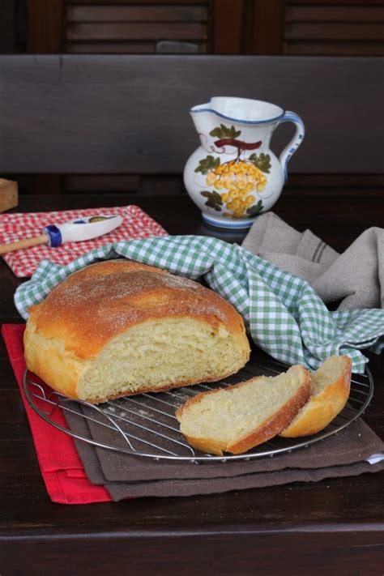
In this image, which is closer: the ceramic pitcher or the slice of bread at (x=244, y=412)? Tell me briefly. That would be the slice of bread.
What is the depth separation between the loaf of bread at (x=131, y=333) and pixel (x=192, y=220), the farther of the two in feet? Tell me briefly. By about 1.6 ft.
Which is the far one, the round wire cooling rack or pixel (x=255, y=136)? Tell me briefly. My answer is pixel (x=255, y=136).
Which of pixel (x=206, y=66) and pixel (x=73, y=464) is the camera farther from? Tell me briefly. Looks like pixel (x=206, y=66).
